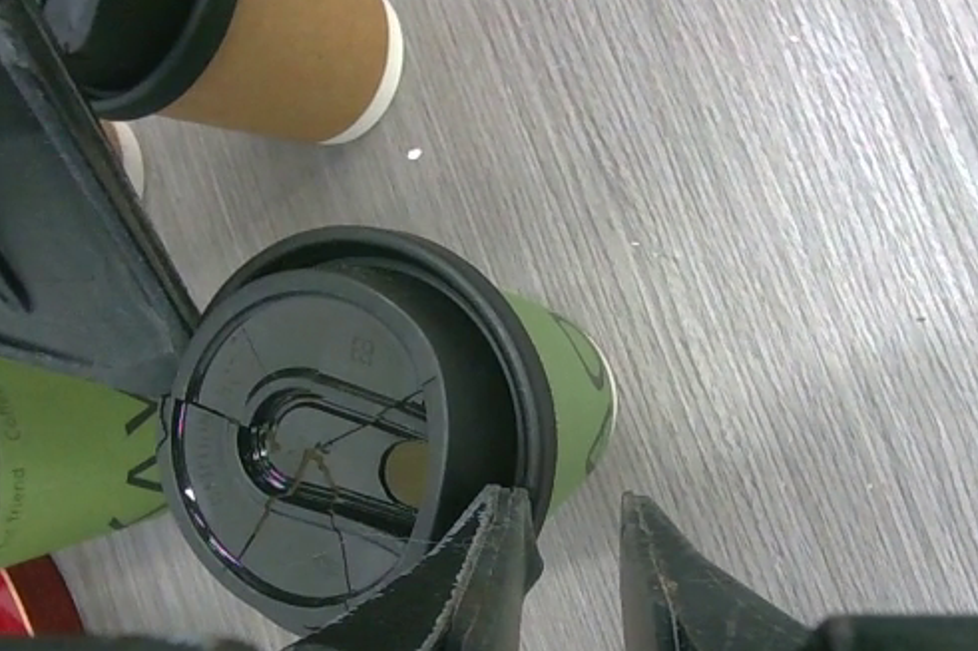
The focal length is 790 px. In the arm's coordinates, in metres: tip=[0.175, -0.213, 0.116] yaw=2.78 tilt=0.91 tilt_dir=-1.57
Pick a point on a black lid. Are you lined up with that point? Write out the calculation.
Black lid: pixel (327, 379)
Going straight down, the gripper lands at: (713, 456)
Error right in the image ≈ -0.042 m
Error up in the image ≈ 0.025 m
Image right, in the arm's axes = (cos(yaw), sin(yaw)) = (cos(2.78), sin(2.78)) = (-0.935, 0.354)
Image up, in the arm's axes = (-sin(yaw), cos(yaw)) = (-0.354, -0.935)
Move = error right × image right + error up × image up = -0.042 × (-0.935, 0.354) + 0.025 × (-0.354, -0.935) = (0.030, -0.038) m
Target = tip + move = (0.175, -0.213) + (0.030, -0.038) = (0.205, -0.251) m
Distance to move = √(0.030² + (-0.038)²) = 0.048 m
Lined up (within 0.02 m)? 0.048 ≥ 0.02, so no
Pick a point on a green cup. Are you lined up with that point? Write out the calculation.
Green cup: pixel (52, 452)
Going straight down, the gripper lands at: (713, 456)
Error right in the image ≈ -0.200 m
Error up in the image ≈ -0.001 m
Image right, in the arm's axes = (cos(yaw), sin(yaw)) = (cos(2.78), sin(2.78)) = (-0.935, 0.354)
Image up, in the arm's axes = (-sin(yaw), cos(yaw)) = (-0.354, -0.935)
Move = error right × image right + error up × image up = -0.200 × (-0.935, 0.354) + (-0.001) × (-0.354, -0.935) = (0.187, -0.070) m
Target = tip + move = (0.175, -0.213) + (0.187, -0.070) = (0.362, -0.283) m
Distance to move = √(0.187² + (-0.070)²) = 0.200 m
Lined up (within 0.02 m)? 0.200 ≥ 0.02, so no
